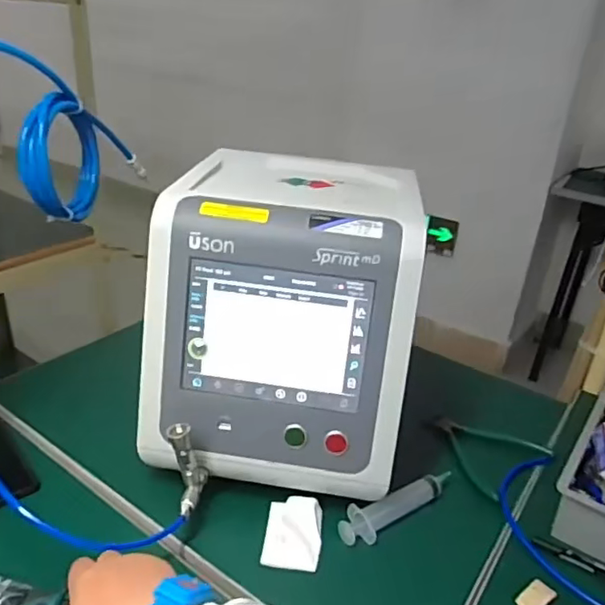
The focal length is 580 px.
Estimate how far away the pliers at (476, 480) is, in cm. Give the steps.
Opposite edges: (435, 420), (553, 455)
Actual span across the view ≈ 14.6 cm
Span in pixels = sqrt((553 - 435)^2 + (455 - 420)^2) = 123 px
Depth = focal length * actual span / span in pixels = 580 * 14.6 / 123 = 68.8 cm
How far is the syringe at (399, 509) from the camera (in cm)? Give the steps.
Opposite edges: (338, 531), (441, 492)
Actual span across the view ≈ 11.4 cm
Span in pixels = sqrt((441 - 338)^2 + (531 - 492)^2) = 110 px
Depth = focal length * actual span / span in pixels = 580 * 11.4 / 110 = 60.1 cm
